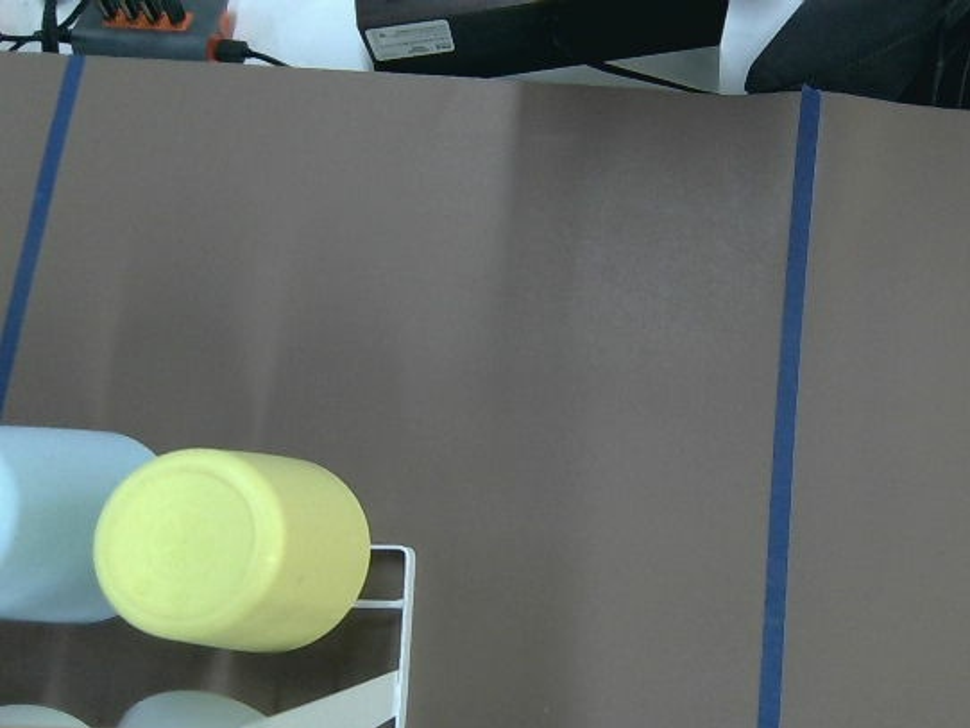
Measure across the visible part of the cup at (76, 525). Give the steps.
True size ~ 6.8 cm
Opposite edges: (76, 430), (76, 621)
Apparent size = 621 - 430 = 191 px
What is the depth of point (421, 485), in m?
0.406
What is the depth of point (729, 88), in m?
0.546
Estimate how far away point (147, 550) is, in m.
0.247
